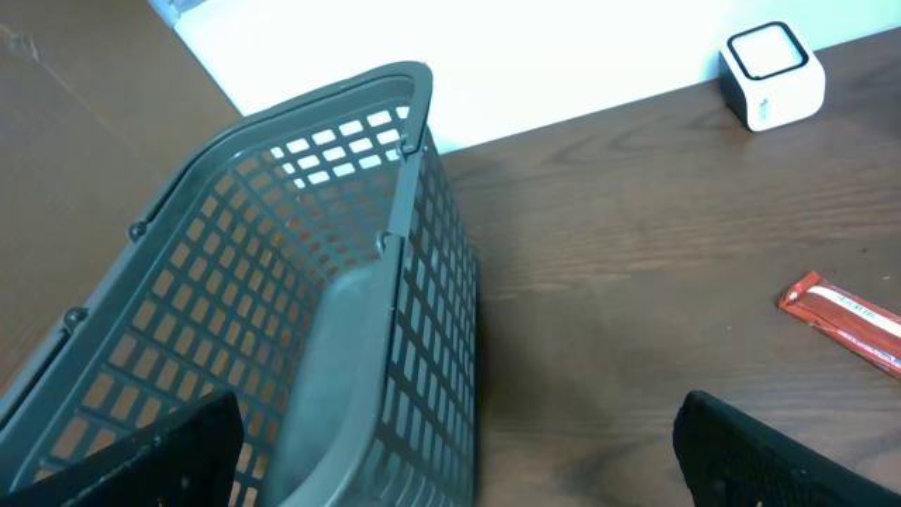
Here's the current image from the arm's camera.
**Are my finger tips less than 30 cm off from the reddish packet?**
no

